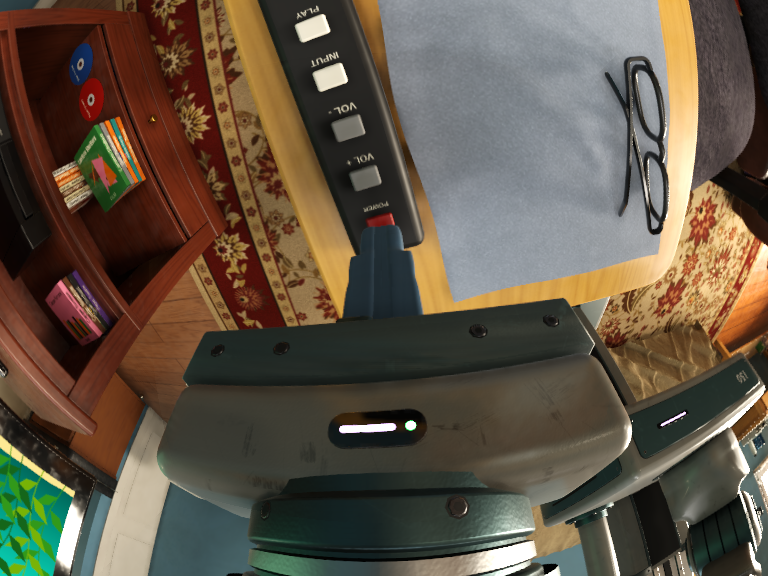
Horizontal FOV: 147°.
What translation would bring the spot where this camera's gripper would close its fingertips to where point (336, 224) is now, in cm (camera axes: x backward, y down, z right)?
(-3.8, -1.8, -3.2)

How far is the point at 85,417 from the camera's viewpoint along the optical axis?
281mm

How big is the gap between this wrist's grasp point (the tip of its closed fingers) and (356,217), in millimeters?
27

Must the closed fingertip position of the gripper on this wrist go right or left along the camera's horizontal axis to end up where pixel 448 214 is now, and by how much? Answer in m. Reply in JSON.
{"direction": "right", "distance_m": 0.044}

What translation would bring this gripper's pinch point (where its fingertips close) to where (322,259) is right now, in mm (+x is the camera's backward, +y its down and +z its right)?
(-54, 4, -44)

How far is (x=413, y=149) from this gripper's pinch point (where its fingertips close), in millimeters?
62

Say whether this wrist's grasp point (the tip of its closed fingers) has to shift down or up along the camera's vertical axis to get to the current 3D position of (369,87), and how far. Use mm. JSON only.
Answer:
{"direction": "up", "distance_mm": 78}

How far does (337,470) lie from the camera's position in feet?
0.153

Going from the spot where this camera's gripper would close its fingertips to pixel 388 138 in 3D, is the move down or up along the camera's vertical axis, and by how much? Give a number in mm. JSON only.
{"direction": "up", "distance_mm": 55}

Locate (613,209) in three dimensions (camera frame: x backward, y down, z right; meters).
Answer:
(-0.187, -0.063, 0.186)

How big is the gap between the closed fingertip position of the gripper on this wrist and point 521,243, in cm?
11.5

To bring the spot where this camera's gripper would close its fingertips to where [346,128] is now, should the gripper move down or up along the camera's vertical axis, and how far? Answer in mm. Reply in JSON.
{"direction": "up", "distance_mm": 58}

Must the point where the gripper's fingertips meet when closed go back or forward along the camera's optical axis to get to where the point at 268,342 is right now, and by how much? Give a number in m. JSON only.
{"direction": "back", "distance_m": 0.086}

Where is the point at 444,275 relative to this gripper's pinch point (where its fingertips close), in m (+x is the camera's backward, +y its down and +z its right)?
(-0.064, 0.016, 0.047)

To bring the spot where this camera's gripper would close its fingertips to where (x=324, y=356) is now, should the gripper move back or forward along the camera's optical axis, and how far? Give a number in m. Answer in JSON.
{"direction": "back", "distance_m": 0.092}

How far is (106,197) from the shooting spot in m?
0.497

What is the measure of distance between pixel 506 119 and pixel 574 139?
5.4 centimetres

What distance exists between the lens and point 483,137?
16.3 cm

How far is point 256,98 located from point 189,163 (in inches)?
30.50

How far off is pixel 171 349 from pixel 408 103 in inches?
63.82
